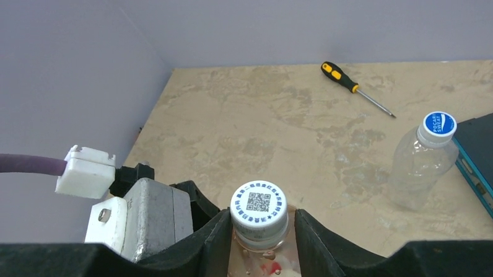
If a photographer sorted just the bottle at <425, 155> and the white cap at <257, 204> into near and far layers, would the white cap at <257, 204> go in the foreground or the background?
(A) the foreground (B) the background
A

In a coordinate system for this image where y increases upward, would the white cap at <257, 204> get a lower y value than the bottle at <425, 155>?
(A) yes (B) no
A

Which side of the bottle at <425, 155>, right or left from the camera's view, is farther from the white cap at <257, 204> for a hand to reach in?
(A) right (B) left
A

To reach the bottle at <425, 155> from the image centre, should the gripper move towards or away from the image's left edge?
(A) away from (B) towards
A

